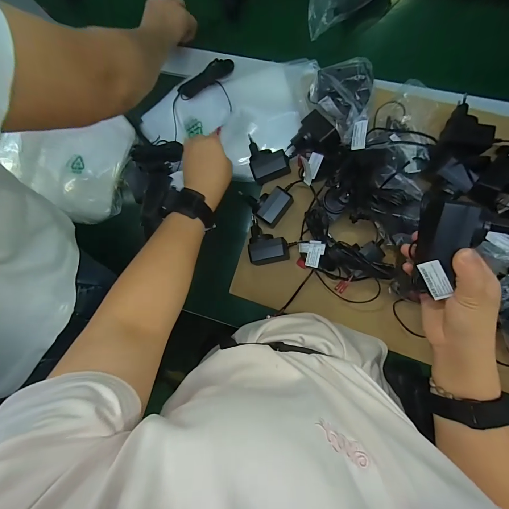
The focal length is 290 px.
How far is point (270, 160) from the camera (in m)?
0.454
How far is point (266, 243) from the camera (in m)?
0.445
